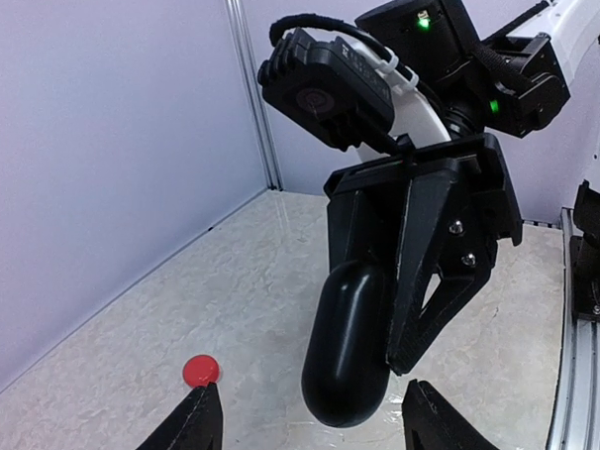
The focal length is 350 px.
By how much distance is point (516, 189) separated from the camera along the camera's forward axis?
622 mm

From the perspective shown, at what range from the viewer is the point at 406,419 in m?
0.090

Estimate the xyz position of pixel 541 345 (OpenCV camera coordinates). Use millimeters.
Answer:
(293, 146, 338)

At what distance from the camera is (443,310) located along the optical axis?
140mm

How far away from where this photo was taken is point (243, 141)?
87.8cm

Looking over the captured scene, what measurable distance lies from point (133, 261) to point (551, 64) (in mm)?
739

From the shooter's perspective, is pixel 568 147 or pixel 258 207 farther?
pixel 258 207

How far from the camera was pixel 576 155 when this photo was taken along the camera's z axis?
1.687 feet

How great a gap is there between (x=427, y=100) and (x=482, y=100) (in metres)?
0.089

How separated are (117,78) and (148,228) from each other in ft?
1.030

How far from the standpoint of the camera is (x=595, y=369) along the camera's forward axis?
27.8 cm

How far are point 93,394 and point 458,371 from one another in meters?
0.486

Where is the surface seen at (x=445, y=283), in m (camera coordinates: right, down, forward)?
(0.069, 0.028, 0.155)

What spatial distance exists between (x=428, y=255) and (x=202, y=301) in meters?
0.492

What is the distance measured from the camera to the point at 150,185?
683mm

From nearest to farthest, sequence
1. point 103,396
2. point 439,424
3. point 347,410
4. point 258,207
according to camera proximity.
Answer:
point 439,424 < point 347,410 < point 103,396 < point 258,207

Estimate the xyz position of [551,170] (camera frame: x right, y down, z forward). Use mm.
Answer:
(495, -108, 559)

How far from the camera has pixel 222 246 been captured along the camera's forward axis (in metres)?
0.705

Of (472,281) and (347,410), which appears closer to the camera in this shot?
(347,410)

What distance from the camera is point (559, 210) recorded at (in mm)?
580

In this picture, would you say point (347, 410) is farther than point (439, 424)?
Yes

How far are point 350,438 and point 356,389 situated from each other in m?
0.256

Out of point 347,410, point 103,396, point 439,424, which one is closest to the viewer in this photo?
point 439,424
